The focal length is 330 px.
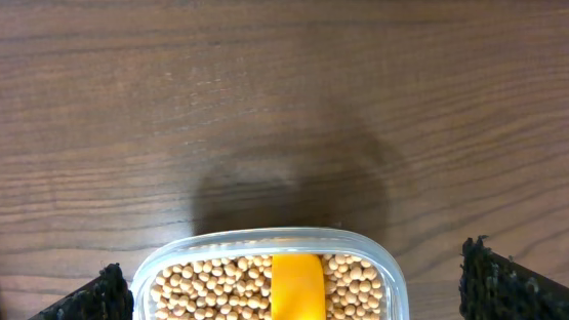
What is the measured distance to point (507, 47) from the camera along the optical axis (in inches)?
9.21

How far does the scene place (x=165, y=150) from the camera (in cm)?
24.7

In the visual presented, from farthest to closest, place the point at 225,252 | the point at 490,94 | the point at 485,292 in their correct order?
1. the point at 490,94
2. the point at 225,252
3. the point at 485,292

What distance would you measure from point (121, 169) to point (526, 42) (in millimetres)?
306

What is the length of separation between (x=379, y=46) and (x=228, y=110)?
0.117 meters

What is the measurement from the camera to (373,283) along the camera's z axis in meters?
0.195

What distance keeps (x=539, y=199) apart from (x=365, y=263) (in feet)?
0.523

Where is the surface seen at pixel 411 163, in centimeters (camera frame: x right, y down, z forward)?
(9.4, 0.3, 24.6)

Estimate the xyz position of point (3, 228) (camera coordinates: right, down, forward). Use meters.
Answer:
(-0.221, 0.054, 0.258)

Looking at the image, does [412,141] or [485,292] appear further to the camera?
[412,141]

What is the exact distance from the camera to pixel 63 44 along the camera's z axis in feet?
0.778

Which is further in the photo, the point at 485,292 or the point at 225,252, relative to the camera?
the point at 225,252

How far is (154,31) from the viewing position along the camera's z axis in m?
0.235

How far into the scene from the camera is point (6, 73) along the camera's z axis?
240 millimetres

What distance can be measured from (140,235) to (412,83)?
0.233 metres

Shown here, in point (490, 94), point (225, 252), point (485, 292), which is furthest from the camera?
point (490, 94)

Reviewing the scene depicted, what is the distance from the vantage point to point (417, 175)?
0.810 ft

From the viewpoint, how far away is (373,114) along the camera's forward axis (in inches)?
9.50

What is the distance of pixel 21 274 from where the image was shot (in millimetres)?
263

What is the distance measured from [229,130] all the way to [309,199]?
78 mm

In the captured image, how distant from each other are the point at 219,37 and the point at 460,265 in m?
0.249

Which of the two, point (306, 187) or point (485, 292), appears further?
point (306, 187)

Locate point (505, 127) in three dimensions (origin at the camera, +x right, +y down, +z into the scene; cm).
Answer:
(16.1, -2.3, 24.1)
